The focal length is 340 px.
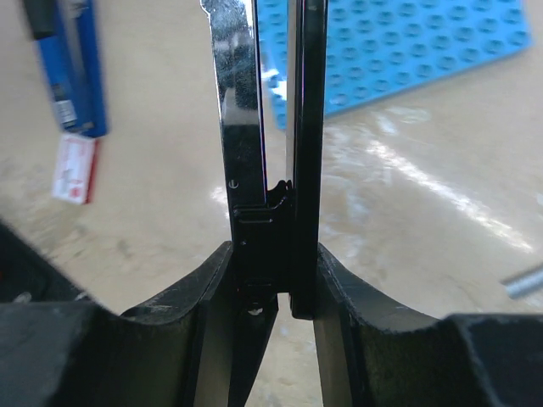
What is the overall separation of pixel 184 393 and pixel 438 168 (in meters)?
0.26

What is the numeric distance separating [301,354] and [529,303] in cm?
19.0

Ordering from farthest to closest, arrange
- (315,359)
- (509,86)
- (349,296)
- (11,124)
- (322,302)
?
(11,124), (315,359), (509,86), (322,302), (349,296)

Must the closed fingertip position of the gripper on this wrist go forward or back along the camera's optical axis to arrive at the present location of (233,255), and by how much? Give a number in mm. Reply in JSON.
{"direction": "back", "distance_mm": 26}

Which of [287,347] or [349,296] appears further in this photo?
[287,347]

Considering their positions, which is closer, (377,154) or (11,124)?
(377,154)

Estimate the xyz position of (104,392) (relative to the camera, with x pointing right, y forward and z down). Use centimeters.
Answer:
(-2.1, 4.1, 2.3)

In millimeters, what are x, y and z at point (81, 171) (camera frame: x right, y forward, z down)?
(-202, 340, -38)

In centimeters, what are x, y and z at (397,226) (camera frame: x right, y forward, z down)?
(9.9, 27.8, 1.5)

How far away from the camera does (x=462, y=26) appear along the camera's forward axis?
239 millimetres

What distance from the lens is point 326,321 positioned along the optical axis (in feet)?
0.33

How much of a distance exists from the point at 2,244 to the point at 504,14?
1.721 ft

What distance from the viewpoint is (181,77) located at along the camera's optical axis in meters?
0.32

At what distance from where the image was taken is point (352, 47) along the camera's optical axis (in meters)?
0.26

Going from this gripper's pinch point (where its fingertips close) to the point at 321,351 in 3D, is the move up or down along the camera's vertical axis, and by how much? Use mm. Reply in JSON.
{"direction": "down", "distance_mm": 31}

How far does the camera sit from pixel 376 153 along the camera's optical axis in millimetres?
278

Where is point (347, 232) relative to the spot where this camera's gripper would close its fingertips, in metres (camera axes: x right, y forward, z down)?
(0.061, 0.139, 0.003)

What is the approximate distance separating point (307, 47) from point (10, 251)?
42.9cm

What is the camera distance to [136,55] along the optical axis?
0.33 metres

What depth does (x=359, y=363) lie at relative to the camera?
61mm

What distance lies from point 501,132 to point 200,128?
0.831 ft

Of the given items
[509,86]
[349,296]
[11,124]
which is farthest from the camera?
[11,124]

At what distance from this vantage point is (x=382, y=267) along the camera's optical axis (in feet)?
0.93

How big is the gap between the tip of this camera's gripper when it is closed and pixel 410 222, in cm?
16.7

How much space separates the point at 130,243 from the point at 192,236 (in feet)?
0.24

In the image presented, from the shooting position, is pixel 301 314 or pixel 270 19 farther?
pixel 270 19

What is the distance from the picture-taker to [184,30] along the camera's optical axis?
313 mm
